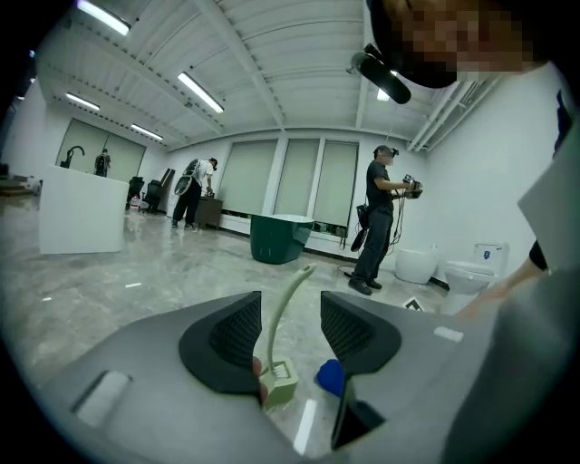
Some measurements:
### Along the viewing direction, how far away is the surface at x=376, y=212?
Close to 114.6 centimeters.

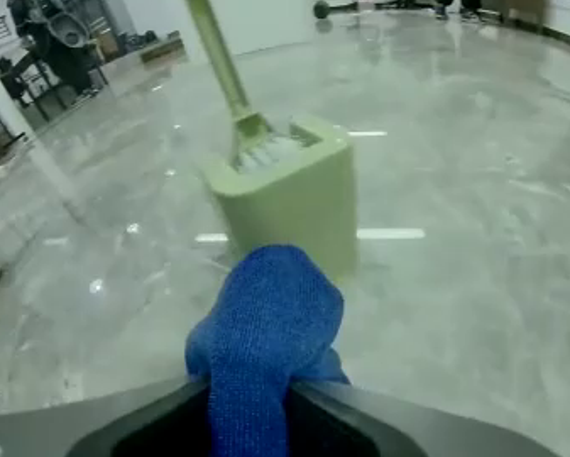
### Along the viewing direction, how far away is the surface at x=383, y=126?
Close to 38.9 centimeters.

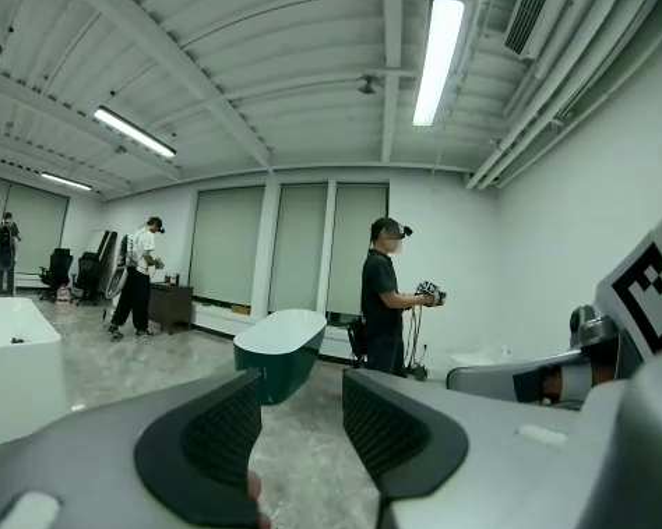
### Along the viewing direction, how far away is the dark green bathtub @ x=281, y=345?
Close to 199.0 centimeters.

